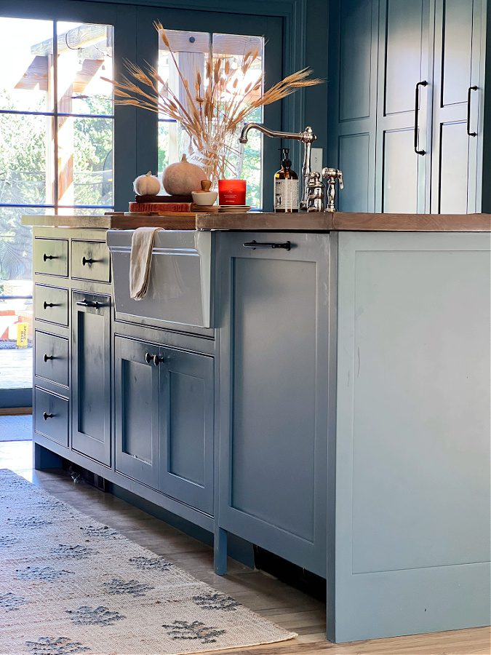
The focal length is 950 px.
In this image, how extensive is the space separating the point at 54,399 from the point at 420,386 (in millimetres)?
1799

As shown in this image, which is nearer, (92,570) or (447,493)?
(447,493)

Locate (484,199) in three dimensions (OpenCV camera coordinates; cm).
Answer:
(92, -49, 363)

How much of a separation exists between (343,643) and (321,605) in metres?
0.23

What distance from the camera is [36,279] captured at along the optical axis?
11.8 ft

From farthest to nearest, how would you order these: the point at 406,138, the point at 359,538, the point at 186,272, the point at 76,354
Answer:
1. the point at 406,138
2. the point at 76,354
3. the point at 186,272
4. the point at 359,538

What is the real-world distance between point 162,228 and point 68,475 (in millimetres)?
1246

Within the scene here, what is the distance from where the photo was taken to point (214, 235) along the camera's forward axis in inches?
90.4

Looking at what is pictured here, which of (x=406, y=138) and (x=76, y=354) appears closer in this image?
(x=76, y=354)

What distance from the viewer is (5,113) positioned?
4.61 meters

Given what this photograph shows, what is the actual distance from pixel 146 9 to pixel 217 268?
2.79m

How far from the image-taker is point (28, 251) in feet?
15.4

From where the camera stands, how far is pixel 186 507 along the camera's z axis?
2496 mm

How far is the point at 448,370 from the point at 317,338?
0.29 metres

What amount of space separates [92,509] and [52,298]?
855 mm

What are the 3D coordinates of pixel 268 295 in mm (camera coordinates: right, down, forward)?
(53, -73, 2135)

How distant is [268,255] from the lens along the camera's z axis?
2121 mm

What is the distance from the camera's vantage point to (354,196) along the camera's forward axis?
463 centimetres

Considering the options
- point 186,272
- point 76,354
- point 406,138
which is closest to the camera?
point 186,272

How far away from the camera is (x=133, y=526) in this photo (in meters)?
2.79

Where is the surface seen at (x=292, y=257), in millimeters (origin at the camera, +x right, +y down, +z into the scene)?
(101, -149, 2027)

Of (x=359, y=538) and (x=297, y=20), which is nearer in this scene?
(x=359, y=538)

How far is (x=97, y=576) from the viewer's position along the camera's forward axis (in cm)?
233
